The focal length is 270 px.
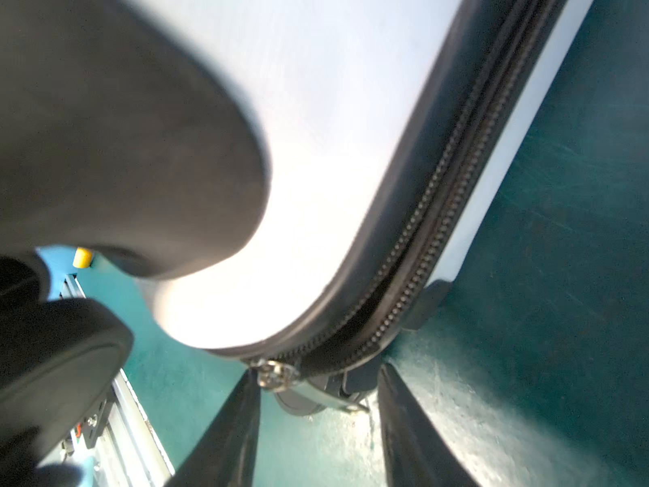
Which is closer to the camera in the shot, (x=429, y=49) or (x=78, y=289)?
(x=429, y=49)

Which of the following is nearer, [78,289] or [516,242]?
[516,242]

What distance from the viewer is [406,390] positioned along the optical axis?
3.26 inches

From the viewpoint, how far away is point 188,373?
0.281 metres

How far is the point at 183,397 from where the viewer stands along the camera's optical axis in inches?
10.94

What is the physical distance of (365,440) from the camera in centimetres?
17.3

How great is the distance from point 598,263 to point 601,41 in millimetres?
108

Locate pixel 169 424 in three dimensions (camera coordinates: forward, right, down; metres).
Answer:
(0.283, -0.161, 0.173)

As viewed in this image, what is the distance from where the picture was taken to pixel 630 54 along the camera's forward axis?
0.134 meters

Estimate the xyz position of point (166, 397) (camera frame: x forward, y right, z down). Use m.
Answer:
(0.295, -0.171, 0.155)

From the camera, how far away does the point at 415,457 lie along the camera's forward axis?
0.211 ft

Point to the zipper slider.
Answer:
[275,374]

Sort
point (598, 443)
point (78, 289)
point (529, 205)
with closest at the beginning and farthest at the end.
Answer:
point (598, 443), point (529, 205), point (78, 289)

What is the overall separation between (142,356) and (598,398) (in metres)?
0.413

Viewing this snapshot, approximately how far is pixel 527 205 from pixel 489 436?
0.109 m

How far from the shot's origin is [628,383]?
0.120 meters

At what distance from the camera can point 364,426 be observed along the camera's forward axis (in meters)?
0.174

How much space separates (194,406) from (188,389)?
19mm
